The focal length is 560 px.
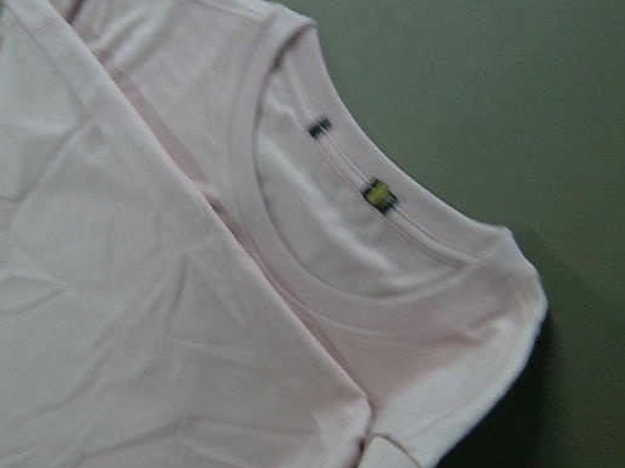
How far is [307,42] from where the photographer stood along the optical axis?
31.7 centimetres

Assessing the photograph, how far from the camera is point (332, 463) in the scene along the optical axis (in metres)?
0.266

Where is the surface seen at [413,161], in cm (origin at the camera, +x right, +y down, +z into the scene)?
(5.1, -3.7, 29.1)

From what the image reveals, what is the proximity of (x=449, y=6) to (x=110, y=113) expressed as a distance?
21.5 cm

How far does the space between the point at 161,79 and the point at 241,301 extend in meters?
0.149

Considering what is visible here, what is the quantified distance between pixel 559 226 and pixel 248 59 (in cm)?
19.2

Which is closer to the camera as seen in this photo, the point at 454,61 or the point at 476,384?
the point at 476,384

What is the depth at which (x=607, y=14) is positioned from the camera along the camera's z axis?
26.6 cm

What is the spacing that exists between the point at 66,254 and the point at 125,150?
78mm

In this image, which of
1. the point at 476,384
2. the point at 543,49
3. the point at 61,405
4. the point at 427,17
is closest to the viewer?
the point at 476,384

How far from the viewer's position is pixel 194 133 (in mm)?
337

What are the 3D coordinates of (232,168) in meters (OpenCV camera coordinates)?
(-0.046, -0.038, 0.325)

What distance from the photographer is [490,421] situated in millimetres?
268

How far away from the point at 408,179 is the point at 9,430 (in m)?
0.301

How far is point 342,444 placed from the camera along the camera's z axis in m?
0.277

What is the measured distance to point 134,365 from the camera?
334 mm

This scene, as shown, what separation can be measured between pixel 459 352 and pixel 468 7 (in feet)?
0.567

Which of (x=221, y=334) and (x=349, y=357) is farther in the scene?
(x=221, y=334)

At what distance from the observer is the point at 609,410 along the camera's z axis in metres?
0.252

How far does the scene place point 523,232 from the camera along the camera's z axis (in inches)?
10.66

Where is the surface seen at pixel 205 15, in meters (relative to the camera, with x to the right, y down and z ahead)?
(-0.065, -0.134, 0.342)

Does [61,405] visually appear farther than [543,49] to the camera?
Yes

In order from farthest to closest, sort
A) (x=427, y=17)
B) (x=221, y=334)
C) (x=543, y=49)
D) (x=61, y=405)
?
(x=61, y=405)
(x=221, y=334)
(x=427, y=17)
(x=543, y=49)
